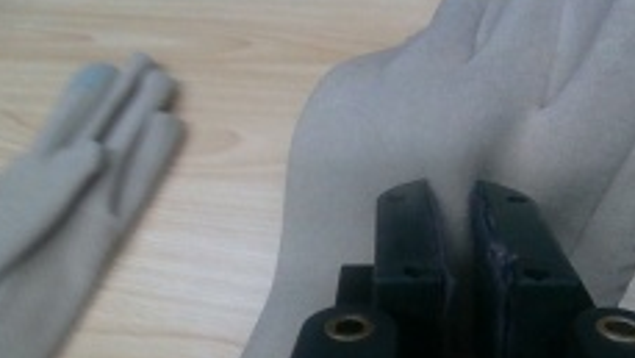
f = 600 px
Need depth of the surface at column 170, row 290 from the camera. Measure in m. 0.253
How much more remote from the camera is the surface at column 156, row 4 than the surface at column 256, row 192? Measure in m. 0.099
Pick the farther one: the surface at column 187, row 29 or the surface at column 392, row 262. surface at column 187, row 29
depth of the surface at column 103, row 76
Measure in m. 0.312
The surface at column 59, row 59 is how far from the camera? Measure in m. 0.360
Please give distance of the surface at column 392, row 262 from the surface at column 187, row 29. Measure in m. 0.297
